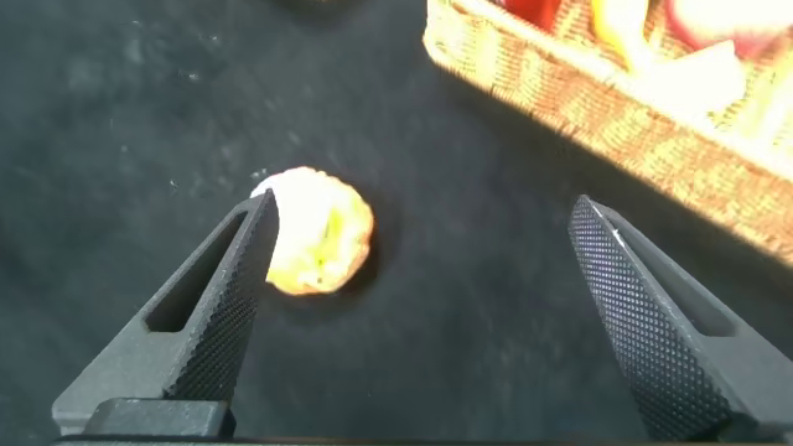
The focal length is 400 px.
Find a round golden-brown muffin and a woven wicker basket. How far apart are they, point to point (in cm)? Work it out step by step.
Round golden-brown muffin: at (326, 218), depth ≈ 22.7 cm
Woven wicker basket: at (716, 162), depth ≈ 20.7 cm
Gap across the image ≈ 20.8 cm
Depth gap = 22.7 - 20.7 = 2.0 cm
Total distance = √(gap across the image² + depth gap²) = √(20.8² + 2.0²) = 20.9 cm
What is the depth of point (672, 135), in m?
0.211
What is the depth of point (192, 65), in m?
0.318
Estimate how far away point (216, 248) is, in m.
0.100
